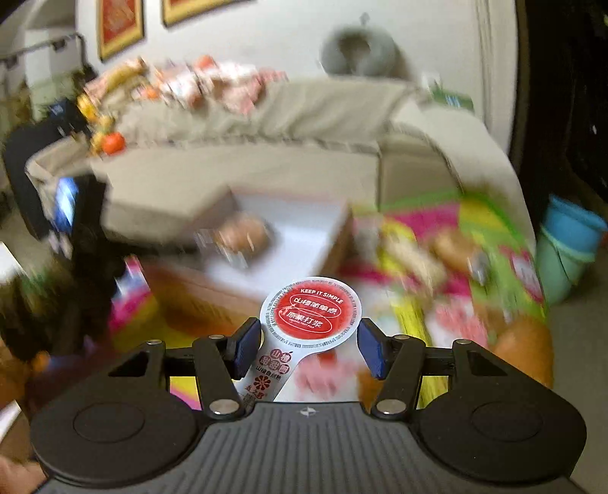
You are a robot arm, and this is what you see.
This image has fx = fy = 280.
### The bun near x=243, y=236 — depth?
37.5cm or so.

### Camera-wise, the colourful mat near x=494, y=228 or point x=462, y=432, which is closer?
Point x=462, y=432 is closer.

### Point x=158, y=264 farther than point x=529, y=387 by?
23.0cm, approximately.

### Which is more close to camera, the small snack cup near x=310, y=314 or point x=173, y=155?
The small snack cup near x=310, y=314 is nearer.

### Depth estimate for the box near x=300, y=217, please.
Close to 40.8cm.

